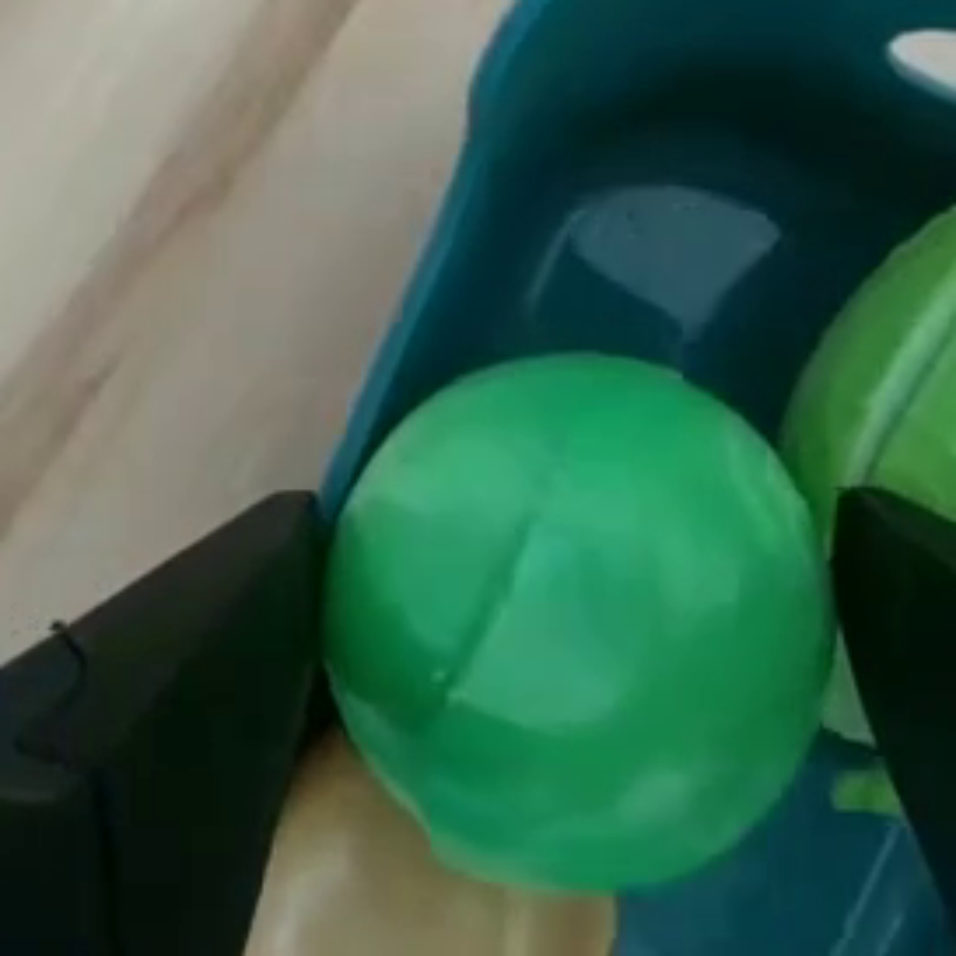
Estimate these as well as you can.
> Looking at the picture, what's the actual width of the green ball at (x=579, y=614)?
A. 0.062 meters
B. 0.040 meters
B.
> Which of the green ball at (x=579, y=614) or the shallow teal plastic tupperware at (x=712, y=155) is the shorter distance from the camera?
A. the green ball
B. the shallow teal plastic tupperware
A.
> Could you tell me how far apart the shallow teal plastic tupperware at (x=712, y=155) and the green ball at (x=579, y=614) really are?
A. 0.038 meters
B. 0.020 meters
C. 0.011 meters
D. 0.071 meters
D.
